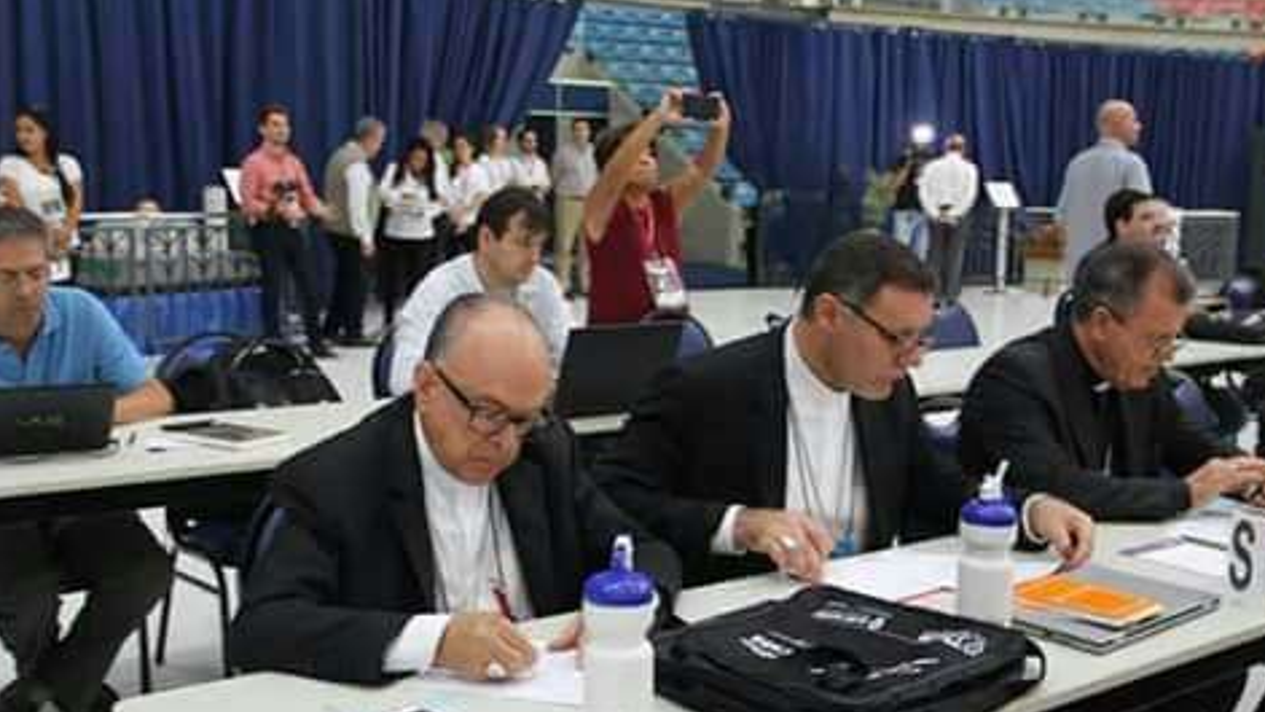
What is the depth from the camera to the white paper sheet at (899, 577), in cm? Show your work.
Edges: (829, 568), (955, 577)
Real span across the view ~ 20.1 cm
Span in pixels = sqrt((955 - 829)**2 + (577 - 568)**2) = 126 px
Focal length ~ 1420 px
Distance from the camera = focal length * real span / span in pixels = 1420 * 20.1 / 126 = 226.5 cm
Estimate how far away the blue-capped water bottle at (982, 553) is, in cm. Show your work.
Edges: (1003, 461), (996, 623)
Real span across the view ~ 22.0 cm
Span in pixels = sqrt((1003 - 996)**2 + (623 - 461)**2) = 162 px
Distance from the camera = focal length * real span / span in pixels = 1420 * 22.0 / 162 = 192.8 cm
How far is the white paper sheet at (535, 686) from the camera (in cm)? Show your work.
Edges: (417, 680), (583, 702)
Real span across the view ~ 20.6 cm
Span in pixels = sqrt((583 - 417)**2 + (702 - 680)**2) = 167 px
Distance from the camera = focal length * real span / span in pixels = 1420 * 20.6 / 167 = 175.2 cm
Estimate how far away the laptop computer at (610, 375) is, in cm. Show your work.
Edges: (562, 357), (676, 357)
Real span across the view ~ 29.6 cm
Span in pixels = 676 - 562 = 114 px
Distance from the camera = focal length * real span / span in pixels = 1420 * 29.6 / 114 = 368.7 cm
